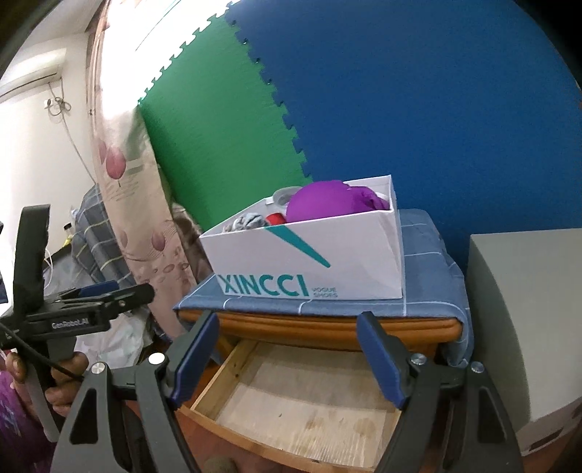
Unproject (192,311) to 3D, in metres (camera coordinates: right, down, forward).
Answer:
(-0.162, 0.102, 0.352)

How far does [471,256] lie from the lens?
363 millimetres

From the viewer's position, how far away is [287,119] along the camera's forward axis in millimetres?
531

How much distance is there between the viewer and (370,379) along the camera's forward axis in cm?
35.0

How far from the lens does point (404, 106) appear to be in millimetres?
383

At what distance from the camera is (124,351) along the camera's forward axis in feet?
2.80

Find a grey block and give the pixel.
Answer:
(527, 309)

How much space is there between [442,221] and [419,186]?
0.11m

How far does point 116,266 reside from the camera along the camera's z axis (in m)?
0.83

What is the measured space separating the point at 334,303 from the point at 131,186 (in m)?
0.83

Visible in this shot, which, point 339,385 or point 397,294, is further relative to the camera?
point 339,385

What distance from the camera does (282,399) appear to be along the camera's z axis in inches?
14.57

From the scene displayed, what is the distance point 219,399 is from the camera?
15.10 inches

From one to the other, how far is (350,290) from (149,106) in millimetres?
1043

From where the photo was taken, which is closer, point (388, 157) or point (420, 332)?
point (420, 332)

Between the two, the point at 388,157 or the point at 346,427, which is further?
the point at 388,157

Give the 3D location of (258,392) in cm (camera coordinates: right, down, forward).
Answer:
(-5.9, 29.2, 39.7)

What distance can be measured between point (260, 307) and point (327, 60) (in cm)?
56.4
